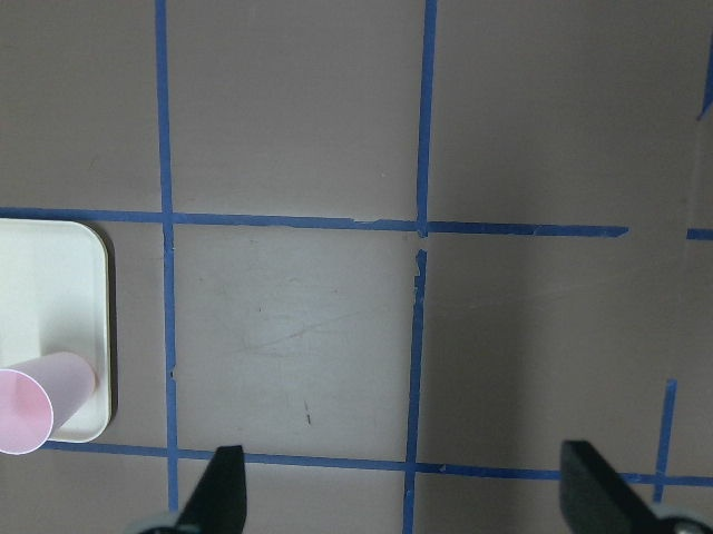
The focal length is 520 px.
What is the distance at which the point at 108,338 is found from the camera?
0.505 meters

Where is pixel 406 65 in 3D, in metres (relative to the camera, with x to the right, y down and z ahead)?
(0.041, -0.180, 0.455)

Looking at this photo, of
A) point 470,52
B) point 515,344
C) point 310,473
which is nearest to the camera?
point 470,52

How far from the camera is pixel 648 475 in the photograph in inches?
19.68

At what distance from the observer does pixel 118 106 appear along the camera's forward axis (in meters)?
0.475

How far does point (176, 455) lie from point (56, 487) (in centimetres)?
13.8

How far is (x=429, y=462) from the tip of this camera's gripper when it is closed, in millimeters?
379

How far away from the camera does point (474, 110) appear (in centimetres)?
45.7

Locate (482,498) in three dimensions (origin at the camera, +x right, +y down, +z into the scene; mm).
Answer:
(123, 229, 514)

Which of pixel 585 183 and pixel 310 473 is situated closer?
pixel 585 183

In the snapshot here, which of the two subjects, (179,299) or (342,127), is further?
(179,299)

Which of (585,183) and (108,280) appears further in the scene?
(108,280)

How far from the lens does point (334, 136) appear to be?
0.468 m

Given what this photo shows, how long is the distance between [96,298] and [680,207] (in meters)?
0.549

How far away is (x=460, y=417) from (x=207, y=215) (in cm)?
31.1

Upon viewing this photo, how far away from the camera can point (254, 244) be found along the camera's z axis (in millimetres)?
488

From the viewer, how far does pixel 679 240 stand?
1.524 feet

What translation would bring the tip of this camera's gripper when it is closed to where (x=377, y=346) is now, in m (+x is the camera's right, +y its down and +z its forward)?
(0.004, 0.017, 0.336)

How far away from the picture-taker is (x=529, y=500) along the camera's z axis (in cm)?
51.1

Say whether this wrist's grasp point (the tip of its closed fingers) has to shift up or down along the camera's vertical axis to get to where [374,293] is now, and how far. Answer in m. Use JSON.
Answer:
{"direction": "up", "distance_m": 0.035}

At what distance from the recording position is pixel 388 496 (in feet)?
1.702

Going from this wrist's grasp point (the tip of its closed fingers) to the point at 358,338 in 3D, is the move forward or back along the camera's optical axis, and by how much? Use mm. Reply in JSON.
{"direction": "forward", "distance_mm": 336}

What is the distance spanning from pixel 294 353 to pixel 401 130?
0.763ft

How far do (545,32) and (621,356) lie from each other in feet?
0.987

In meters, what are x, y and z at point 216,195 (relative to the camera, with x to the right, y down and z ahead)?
(-0.133, -0.069, 0.483)

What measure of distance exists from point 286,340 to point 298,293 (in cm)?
4.9

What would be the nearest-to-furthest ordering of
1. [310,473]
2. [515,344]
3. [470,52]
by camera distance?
[470,52]
[515,344]
[310,473]
